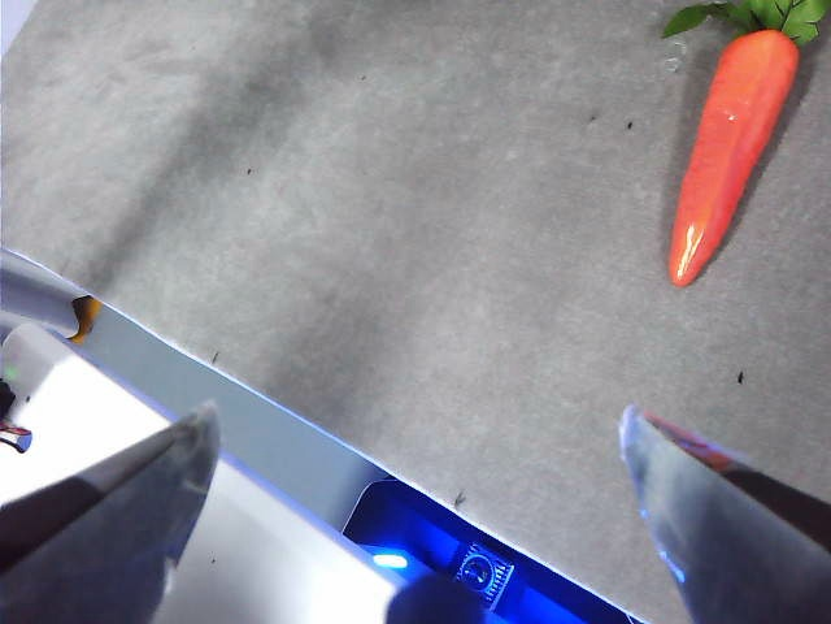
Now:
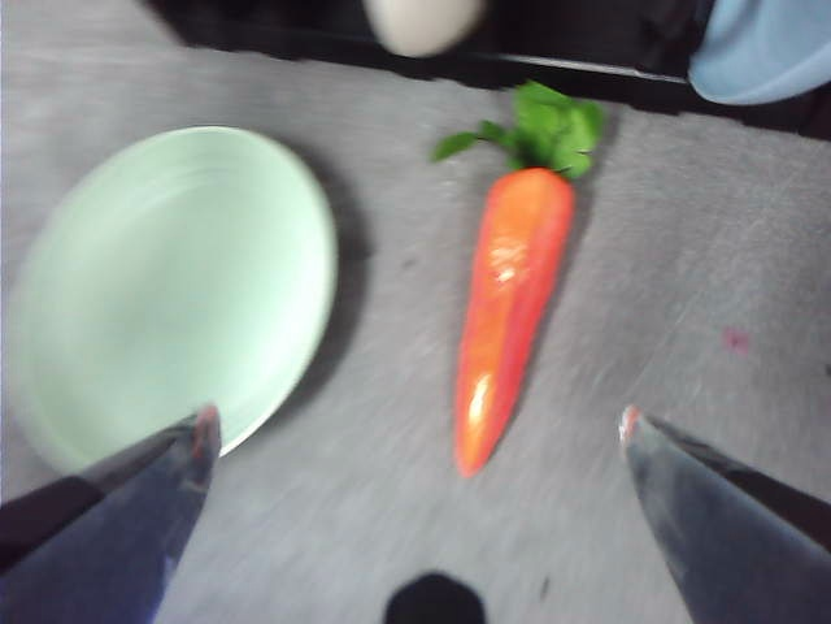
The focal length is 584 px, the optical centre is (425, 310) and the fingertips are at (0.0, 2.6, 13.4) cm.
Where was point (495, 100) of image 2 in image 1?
out of view
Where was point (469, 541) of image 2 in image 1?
[675, 337]
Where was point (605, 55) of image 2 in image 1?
out of view
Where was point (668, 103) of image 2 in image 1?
out of view
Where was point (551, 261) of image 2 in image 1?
[774, 111]
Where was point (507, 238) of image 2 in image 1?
[736, 87]
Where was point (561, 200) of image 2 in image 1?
[790, 58]
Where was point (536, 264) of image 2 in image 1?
[761, 111]
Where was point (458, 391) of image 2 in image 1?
[677, 218]
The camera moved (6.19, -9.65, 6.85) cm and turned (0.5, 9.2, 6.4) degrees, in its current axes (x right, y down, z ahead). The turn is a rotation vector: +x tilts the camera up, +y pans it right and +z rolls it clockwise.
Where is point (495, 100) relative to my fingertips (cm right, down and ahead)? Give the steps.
In image 1: out of view, so can't triangulate
Depth ≈ 32.4 cm
Right of the camera = (x - centre x) · depth / focal length = (495 - 425) · 32.4 / 584 = 3.9 cm
Down from the camera = (y - centre y) · depth / focal length = (100 - 310) · 32.4 / 584 = -11.7 cm
Offset = (right, down, depth) - fingertips = (3.9, -11.7, 32.4) - (0.0, 2.6, 13.4) = (3.9, -14.3, 19.0) cm
Between the fingers? no
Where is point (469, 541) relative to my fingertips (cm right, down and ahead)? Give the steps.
In image 1: (675, 337)
Lens distortion: small
With the camera's turn undone = (675, 337) rotated by (-0.5, -9.2, -6.4) degrees = (572, 319)
Parallax in y = 319 - 541 = -222 px
Pixels from centre = 319 - 310 = 9 px
Depth = (focal length · move down - pixels from centre · move ahead) / parallax = (584 · (-9.65) - 9 · 6.85) / (-222) = (-5635.6 - 61.65) / (-222) = -5697.25 / (-222) = 25.7 cm
Right of the camera = (x - centre x) · depth / focal length = (469 - 425) · 25.7 / 584 = 1.9 cm
Down from the camera = (y - centre y) · depth / focal length = (541 - 310) · 25.7 / 584 = 10.2 cm
Offset = (right, down, depth) - fingertips = (1.9, 10.2, 25.7) - (0.0, 2.6, 13.4) = (1.9, 7.6, 12.3) cm
Between the fingers? no
